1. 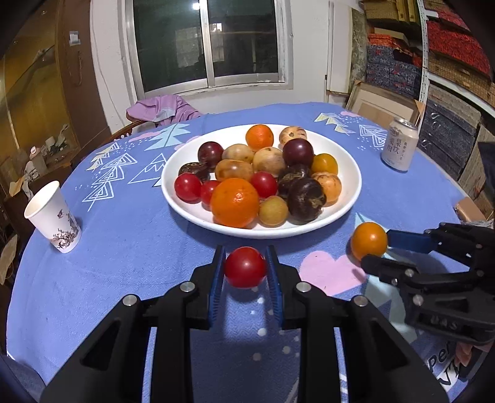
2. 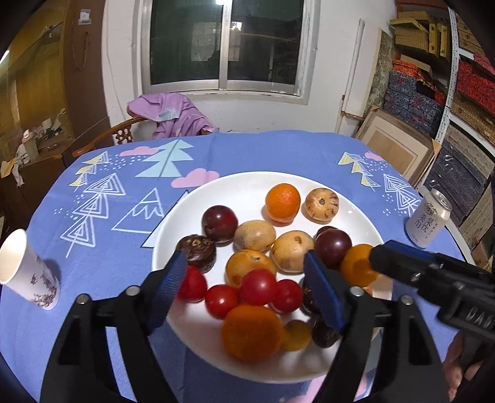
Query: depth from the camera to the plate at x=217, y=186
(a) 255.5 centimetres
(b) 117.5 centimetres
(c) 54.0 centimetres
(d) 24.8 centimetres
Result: d
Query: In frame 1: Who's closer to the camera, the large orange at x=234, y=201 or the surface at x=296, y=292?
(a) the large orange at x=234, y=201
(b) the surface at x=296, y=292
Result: b
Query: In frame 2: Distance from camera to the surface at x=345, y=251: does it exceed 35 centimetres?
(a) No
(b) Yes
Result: a
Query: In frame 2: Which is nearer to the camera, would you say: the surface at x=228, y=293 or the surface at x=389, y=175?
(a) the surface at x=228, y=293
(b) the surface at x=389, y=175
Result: a
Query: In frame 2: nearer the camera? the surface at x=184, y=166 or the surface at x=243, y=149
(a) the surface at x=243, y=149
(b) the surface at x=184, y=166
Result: b
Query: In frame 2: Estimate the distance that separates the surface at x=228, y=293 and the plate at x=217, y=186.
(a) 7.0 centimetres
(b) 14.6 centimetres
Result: b
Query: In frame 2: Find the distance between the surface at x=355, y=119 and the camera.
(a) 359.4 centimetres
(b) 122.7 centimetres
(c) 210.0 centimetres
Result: b
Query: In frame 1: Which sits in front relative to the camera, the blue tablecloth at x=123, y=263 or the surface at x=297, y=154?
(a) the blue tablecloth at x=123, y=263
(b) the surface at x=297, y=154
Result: a
